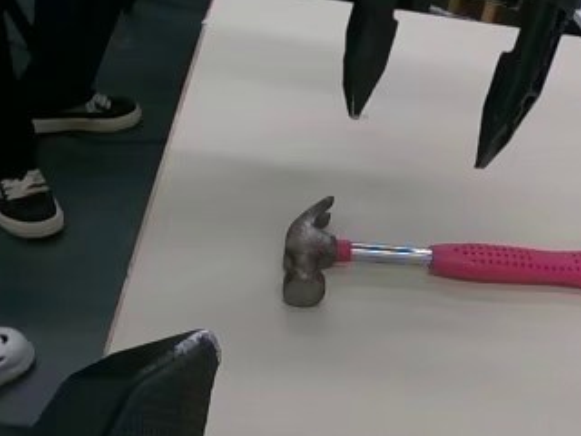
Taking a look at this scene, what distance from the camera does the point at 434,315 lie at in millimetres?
347

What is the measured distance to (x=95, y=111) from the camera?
1642 mm

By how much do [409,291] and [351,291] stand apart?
0.100ft

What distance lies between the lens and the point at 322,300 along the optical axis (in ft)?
1.14

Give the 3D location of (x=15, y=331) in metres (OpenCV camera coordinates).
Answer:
(-0.409, 0.173, 1.129)

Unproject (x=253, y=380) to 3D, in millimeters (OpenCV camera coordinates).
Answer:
(-16, 70, 305)

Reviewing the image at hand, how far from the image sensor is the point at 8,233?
1.37 meters

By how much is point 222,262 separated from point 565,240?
20.3 centimetres

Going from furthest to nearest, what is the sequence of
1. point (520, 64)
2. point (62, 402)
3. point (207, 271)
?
point (207, 271) → point (520, 64) → point (62, 402)

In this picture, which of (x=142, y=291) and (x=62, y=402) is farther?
(x=142, y=291)

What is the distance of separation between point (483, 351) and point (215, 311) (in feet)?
0.42

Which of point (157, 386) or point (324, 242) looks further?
point (324, 242)

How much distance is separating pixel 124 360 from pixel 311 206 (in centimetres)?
32.5

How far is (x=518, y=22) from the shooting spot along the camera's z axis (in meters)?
0.31

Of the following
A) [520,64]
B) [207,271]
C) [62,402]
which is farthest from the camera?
[207,271]

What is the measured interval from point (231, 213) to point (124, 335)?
0.331 feet

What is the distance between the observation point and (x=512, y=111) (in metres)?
0.32

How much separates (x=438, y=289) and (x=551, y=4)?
148 millimetres

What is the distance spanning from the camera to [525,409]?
11.89 inches

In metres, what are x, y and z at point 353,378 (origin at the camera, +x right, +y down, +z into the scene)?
(0.027, 0.071, 0.310)

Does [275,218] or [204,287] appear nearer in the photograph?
[204,287]

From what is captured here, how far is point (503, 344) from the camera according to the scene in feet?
1.09

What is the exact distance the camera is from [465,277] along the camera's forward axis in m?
0.36
